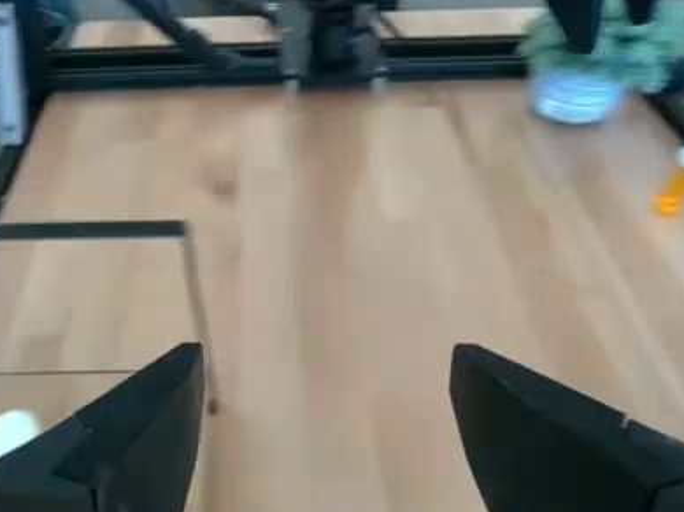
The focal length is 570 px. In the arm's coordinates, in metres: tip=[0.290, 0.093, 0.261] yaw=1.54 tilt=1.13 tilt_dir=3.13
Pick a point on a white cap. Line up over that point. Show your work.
White cap: at (13, 428)
Going straight down, the gripper lands: below the image
Error right in the image ~ -0.145 m
Error up in the image ~ 0.080 m
Image right, in the arm's axes = (cos(yaw), sin(yaw)) = (cos(1.54), sin(1.54)) = (0.031, 1.000)
Image up, in the arm's axes = (-sin(yaw), cos(yaw)) = (-1.000, 0.031)
Move = error right * image right + error up * image up = -0.145 * (0.031, 1.000) + 0.080 * (-1.000, 0.031) = (-0.084, -0.143) m
New position = tip + move = (0.290, 0.093) + (-0.084, -0.143) = (0.206, -0.050) m
Distance to move = sqrt((-0.084)**2 + (-0.143)**2) = 0.166 m
Lined up before moving (within 0.02 m)? 0.166 >= 0.02, so no
